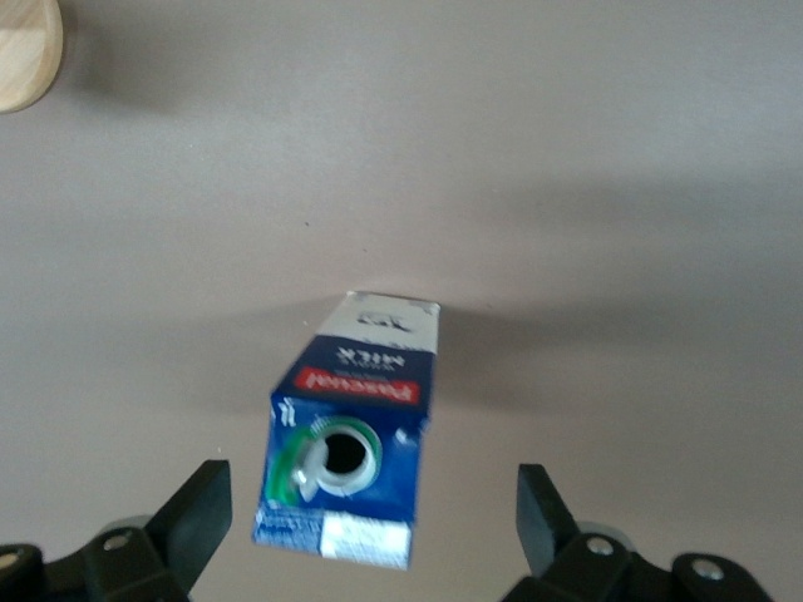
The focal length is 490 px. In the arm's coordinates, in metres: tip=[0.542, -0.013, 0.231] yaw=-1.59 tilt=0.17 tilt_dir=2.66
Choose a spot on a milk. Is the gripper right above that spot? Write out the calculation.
Milk: at (350, 432)
Where the gripper would land: (388, 430)
Error right in the image ≈ -0.016 m
Error up in the image ≈ 0.000 m
Image right, in the arm's axes = (cos(yaw), sin(yaw)) = (cos(-1.59), sin(-1.59)) = (-0.019, -1.000)
Image up, in the arm's axes = (-sin(yaw), cos(yaw)) = (1.000, -0.019)
Move = error right × image right + error up × image up = -0.016 × (-0.019, -1.000) + 0.000 × (1.000, -0.019) = (0.000, 0.016) m
Goal = tip + move = (0.542, -0.013) + (0.000, 0.016) = (0.542, 0.003) m
Distance to move = √(0.000² + 0.016²) = 0.016 m
Lined up (within 0.02 m)? 0.016 < 0.02, so yes
